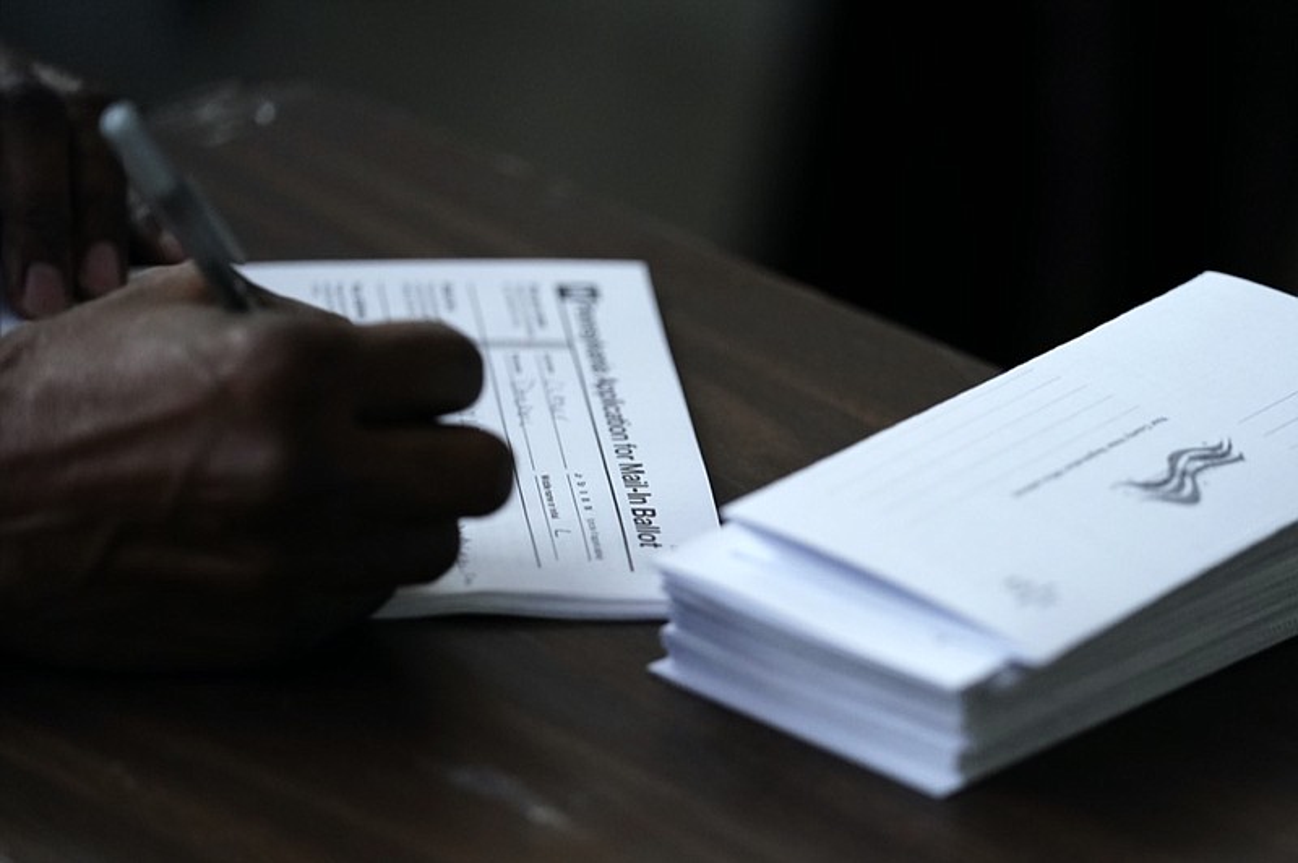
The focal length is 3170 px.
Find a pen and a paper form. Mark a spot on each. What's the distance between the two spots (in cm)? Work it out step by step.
Pen: at (177, 205), depth ≈ 126.2 cm
Paper form: at (552, 425), depth ≈ 147.0 cm
Offset in the image plane ≈ 16.8 cm
Depth offset = 147.0 − 126.2 = 20.8 cm
Distance = √(offset in the image plane² + depth offset²) = √(16.8² + 20.8²) = 26.7 cm
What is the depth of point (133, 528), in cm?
124.0
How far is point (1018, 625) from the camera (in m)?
1.176
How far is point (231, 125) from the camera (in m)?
1.894
